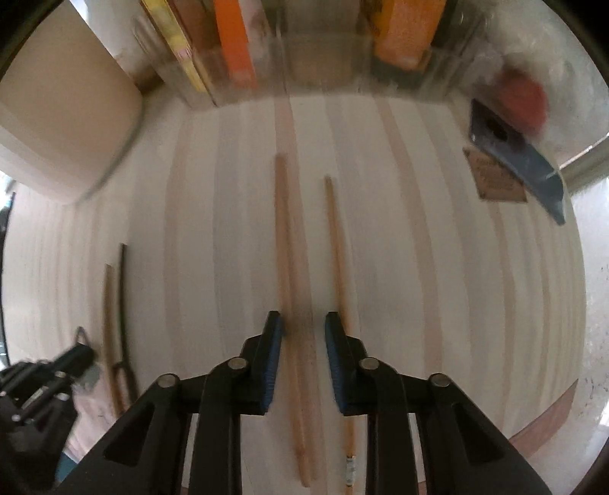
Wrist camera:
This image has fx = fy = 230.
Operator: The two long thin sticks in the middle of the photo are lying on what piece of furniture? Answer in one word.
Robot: Table
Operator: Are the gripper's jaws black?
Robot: Yes, the gripper's jaws are black.
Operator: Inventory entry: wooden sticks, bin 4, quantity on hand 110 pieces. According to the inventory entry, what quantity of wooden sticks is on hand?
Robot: 110 pieces
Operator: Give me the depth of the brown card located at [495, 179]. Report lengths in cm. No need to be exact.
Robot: 15
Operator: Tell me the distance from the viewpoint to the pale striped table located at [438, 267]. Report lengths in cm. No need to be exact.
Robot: 15
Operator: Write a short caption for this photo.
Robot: Robot gripper over thin wooden sticks
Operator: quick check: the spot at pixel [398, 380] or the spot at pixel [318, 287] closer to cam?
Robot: spot at pixel [398, 380]
